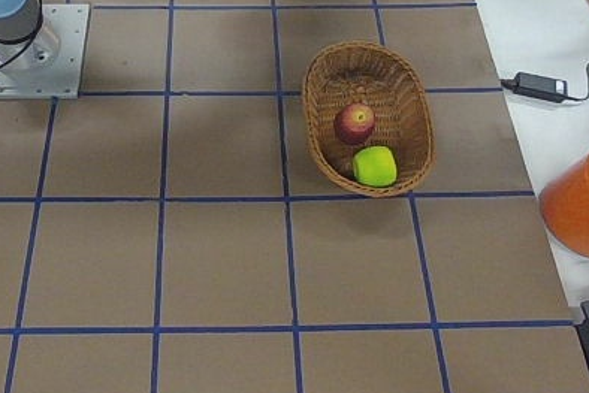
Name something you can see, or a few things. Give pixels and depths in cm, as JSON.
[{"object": "black power brick", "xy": [523, 82], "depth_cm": 126.1}]
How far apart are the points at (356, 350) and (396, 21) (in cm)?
73.0
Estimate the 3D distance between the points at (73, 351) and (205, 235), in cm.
29.8
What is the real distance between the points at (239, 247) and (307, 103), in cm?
30.9
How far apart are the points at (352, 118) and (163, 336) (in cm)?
52.2
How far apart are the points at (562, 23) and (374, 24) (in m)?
0.505
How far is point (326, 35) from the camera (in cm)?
125.8
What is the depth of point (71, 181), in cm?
108.6
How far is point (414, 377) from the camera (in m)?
0.906
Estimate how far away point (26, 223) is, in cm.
104.1
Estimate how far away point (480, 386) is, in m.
0.898
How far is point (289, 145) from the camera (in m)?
1.121
